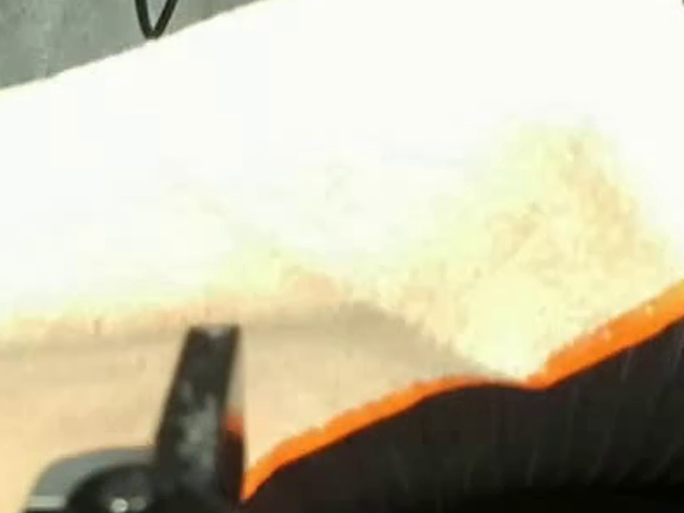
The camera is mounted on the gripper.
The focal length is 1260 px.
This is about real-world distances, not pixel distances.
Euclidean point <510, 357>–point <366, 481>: 0.14 meters.
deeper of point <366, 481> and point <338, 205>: Point <366, 481>.
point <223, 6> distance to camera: 1.19 meters.
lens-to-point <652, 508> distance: 0.36 meters.
